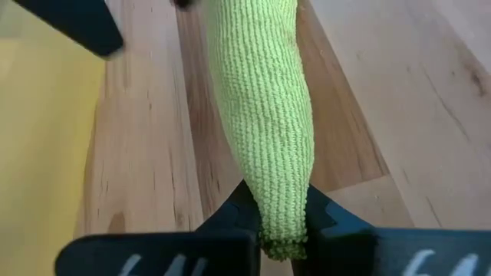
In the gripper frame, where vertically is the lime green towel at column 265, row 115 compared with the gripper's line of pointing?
up by 0.036 meters
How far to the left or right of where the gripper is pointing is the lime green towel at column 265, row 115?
left by 0.006 meters
